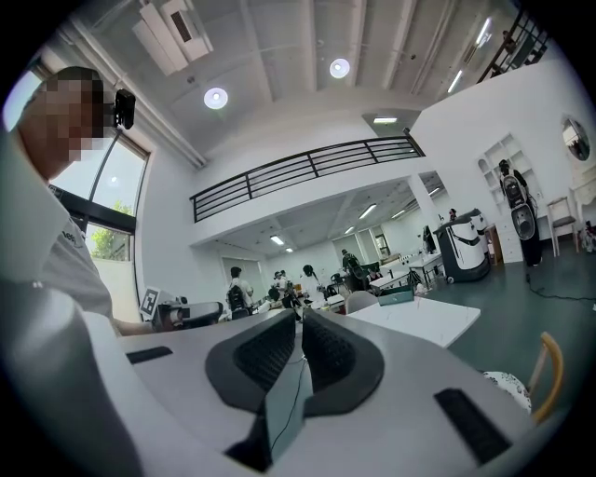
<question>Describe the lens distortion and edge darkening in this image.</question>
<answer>The wide fisheye view bends straight lines, and the corners are black.</answer>
<question>What depth would a depth sensor at the camera report for the point at pixel [397, 296]? Give it in meters. Return JSON.</question>
<answer>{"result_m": 0.79}</answer>
<question>So how far is the surface at [389, 173] from the surface at [318, 196]? Give it in meters. Return JSON.</question>
<answer>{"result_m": 1.69}</answer>
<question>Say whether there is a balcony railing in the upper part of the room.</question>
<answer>Yes, there is.</answer>
<question>Can you measure the point at pixel [397, 296] to the surface at [390, 153]? Give it in meters. Return JSON.</question>
<answer>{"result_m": 3.74}</answer>
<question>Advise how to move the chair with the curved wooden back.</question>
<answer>Grip its wooden frame and lift gently.</answer>
